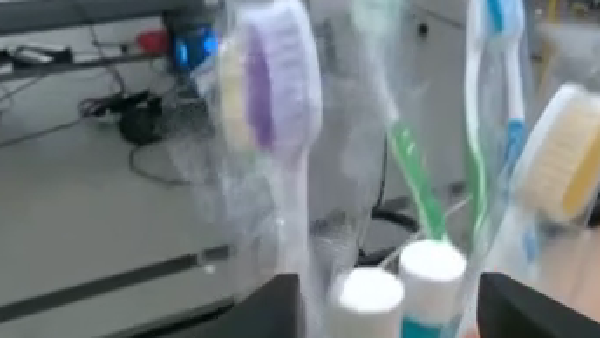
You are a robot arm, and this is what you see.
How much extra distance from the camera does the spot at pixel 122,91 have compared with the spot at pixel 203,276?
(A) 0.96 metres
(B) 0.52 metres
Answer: (A)
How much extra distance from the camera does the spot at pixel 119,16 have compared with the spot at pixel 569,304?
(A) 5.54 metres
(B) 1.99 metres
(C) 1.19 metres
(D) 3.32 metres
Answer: (B)
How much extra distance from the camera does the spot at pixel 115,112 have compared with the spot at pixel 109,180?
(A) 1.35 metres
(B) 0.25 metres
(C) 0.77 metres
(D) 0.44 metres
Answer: (D)
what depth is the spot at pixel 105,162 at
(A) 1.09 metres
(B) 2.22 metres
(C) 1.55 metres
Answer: (B)
